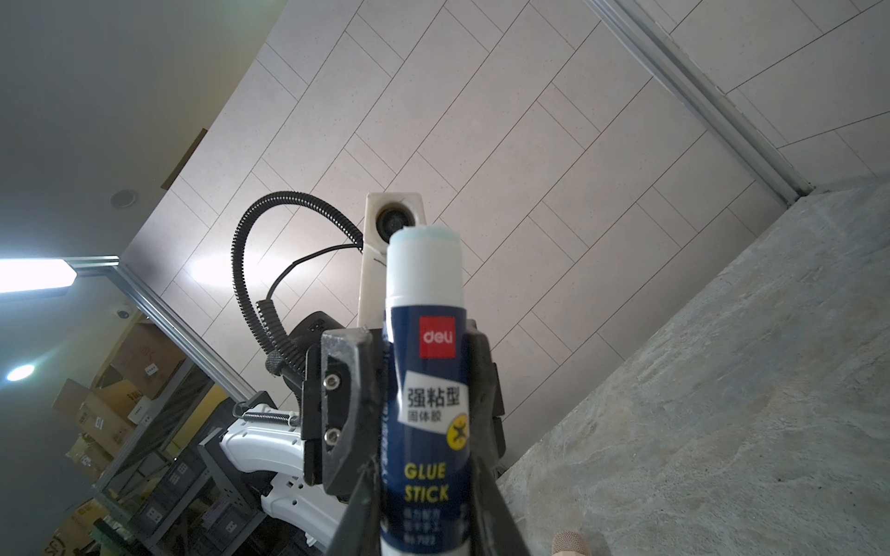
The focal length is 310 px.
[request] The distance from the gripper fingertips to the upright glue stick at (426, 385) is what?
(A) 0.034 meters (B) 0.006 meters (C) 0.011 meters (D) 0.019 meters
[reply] A
